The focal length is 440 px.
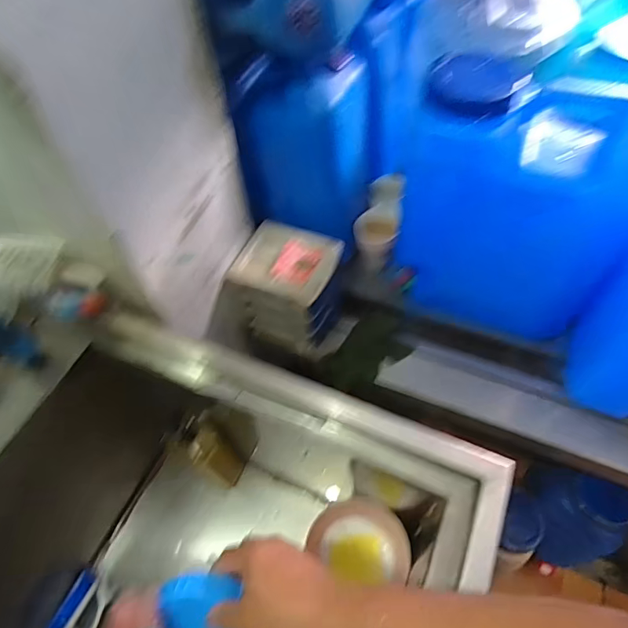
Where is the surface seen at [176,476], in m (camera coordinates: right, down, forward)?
(-0.281, 0.330, 0.894)

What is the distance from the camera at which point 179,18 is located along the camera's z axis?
0.504m

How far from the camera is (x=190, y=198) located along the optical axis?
0.616m

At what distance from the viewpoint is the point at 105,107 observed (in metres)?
0.468

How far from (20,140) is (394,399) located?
0.666 m

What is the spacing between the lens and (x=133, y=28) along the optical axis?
472mm

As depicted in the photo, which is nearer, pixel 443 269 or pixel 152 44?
pixel 152 44

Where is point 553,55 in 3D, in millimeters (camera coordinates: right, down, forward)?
(421, -454, 772)

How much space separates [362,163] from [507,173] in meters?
0.326

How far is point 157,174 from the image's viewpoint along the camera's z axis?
55.3 centimetres

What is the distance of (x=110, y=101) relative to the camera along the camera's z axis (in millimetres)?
471

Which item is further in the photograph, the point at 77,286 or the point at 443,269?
the point at 443,269

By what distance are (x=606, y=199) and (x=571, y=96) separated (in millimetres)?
139

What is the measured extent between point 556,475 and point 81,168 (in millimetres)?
974

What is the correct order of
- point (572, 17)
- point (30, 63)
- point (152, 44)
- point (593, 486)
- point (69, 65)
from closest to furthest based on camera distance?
point (30, 63) < point (69, 65) < point (152, 44) < point (572, 17) < point (593, 486)

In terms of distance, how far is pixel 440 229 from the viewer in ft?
2.355

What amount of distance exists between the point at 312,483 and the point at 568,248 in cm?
61.8

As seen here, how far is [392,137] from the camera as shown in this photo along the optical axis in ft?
3.047

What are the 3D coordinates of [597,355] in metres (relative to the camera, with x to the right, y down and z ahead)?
(0.480, 0.071, 0.743)

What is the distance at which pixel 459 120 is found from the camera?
1.880ft

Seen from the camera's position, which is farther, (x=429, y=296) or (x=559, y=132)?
(x=429, y=296)

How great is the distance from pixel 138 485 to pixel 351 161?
29.93 inches

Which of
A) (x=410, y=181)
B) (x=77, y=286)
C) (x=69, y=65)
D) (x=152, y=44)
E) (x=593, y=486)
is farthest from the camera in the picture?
(x=593, y=486)
